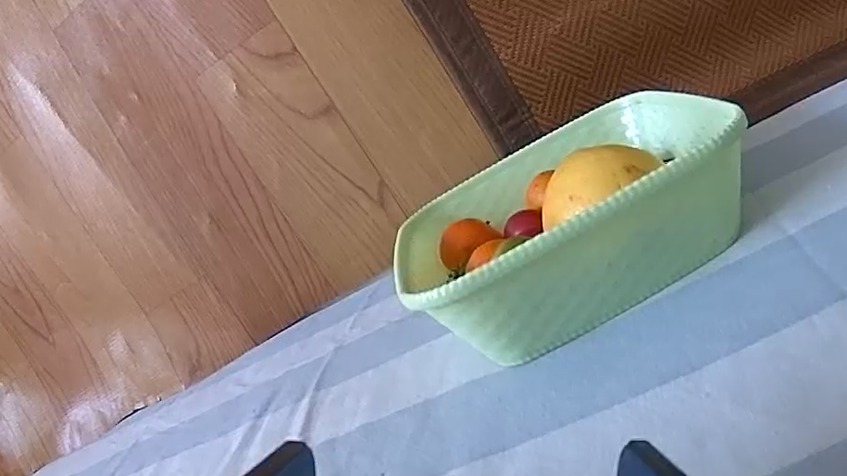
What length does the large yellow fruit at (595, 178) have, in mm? 49
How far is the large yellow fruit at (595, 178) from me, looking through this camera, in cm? 27.8
